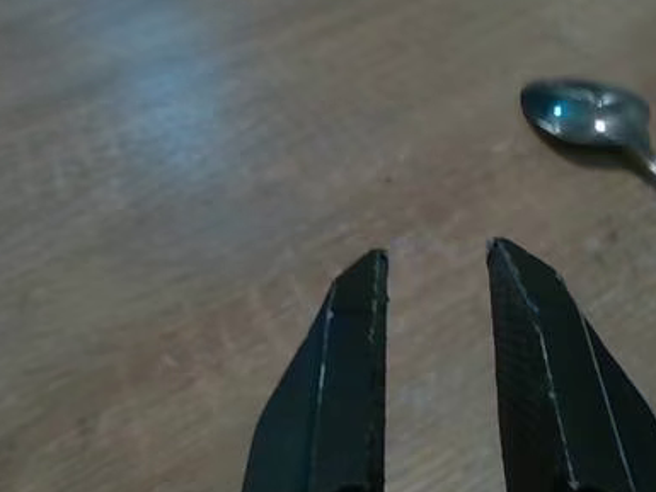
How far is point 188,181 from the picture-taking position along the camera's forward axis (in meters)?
0.301

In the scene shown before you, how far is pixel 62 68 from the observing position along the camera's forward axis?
1.264 ft

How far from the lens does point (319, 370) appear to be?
0.080 metres

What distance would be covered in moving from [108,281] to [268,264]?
6.1 cm

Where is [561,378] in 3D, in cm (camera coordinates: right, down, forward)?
(2.6, 1.4, 7.6)

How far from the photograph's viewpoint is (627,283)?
227mm

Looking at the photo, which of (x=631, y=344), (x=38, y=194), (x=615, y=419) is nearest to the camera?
(x=615, y=419)

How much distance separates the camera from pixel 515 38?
334mm

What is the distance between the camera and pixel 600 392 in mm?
74

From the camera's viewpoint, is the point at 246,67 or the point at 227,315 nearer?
the point at 227,315

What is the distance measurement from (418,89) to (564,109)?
0.070 metres

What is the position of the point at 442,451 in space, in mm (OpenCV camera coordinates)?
(33, 58, 202)

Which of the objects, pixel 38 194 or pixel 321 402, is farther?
pixel 38 194

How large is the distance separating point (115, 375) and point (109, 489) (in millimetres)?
39

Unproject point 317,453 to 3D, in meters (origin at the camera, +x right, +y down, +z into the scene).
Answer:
(-0.001, 0.020, 0.070)

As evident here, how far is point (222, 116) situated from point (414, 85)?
92mm

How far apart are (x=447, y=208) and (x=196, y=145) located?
12.1 centimetres

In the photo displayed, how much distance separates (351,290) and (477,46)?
0.272 m

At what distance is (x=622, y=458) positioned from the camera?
68 millimetres

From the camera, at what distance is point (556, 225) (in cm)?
24.8

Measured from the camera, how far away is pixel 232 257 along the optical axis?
26.7 centimetres

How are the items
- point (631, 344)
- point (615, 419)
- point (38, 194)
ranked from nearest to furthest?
point (615, 419) < point (631, 344) < point (38, 194)
